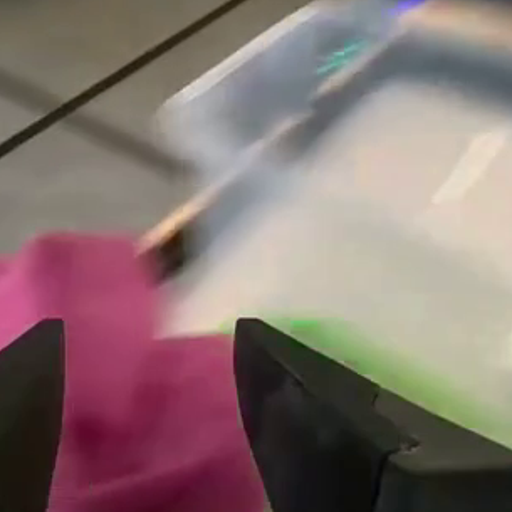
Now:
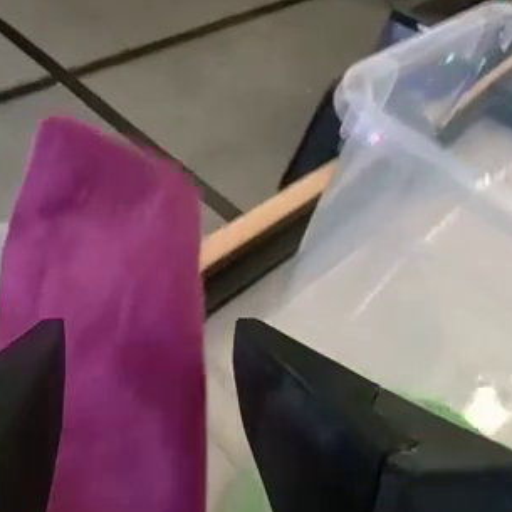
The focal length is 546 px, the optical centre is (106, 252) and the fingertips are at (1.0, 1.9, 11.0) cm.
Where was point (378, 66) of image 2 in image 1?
[190, 95]
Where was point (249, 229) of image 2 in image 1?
[162, 230]
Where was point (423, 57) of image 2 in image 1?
[245, 73]
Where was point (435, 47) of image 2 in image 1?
[248, 64]
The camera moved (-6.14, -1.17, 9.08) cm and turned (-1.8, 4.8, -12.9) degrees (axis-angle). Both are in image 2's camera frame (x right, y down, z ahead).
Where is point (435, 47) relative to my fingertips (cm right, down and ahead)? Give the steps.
Same point in image 1: (248, 64)
Lens distortion: small
Without the rotation = (248, 64) rotated by (1.8, -4.8, 12.9) degrees = (241, 80)
Shift in x = 241 − 435 = -194 px
Pixels from centre = 241 − 106 = 135 px
Depth = (focal length × move right − pixels from centre × move ahead) / shift = (546 × (-6.14) − 135 × 9.08) / (-194) = (-3352.44 − 1225.8) / (-194) = -4578.24 / (-194) = 23.6 cm
Right of the camera ≈ 14.4 cm
Down from the camera ≈ -9.0 cm
From the fingertips = (right, down, depth) − fingertips = (14.4, -9.0, 23.6) − (1.0, 1.9, 11.0) = (13.4, -10.9, 12.6) cm
Is that point where the fingertips would close? no
